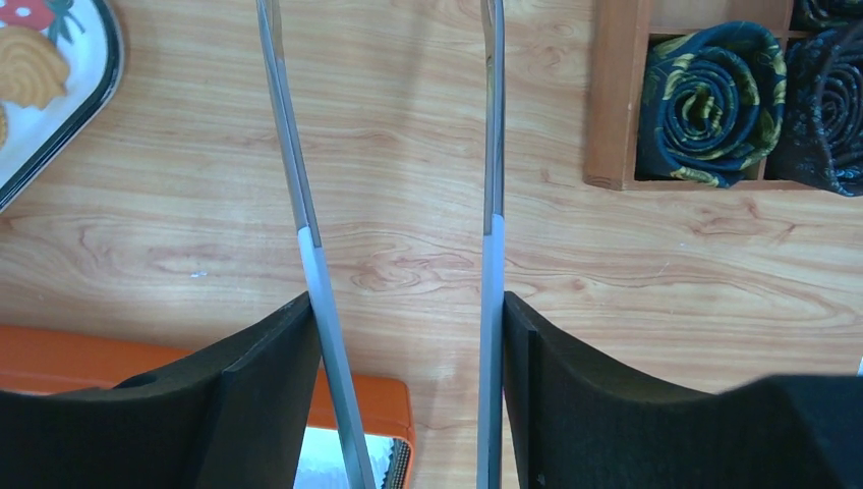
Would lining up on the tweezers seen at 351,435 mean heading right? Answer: No
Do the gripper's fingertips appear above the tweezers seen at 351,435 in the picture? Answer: Yes
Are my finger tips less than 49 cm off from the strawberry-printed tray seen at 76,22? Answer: Yes
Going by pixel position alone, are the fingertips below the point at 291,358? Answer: No
